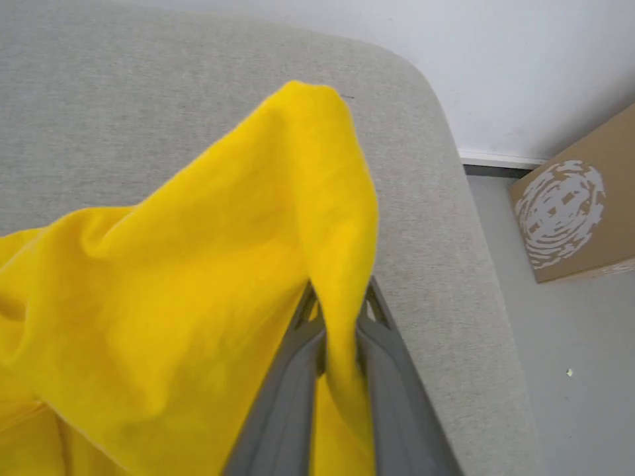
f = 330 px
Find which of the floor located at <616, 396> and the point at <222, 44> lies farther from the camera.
The floor located at <616, 396> sits farther back.
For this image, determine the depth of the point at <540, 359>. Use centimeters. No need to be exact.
Close to 61 centimeters.
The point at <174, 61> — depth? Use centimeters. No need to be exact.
It's 24 centimeters away.
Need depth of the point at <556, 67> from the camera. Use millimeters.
Estimated at 472 millimeters.
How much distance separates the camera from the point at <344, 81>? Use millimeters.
Roughly 283 millimeters.
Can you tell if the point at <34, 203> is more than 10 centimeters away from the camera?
yes
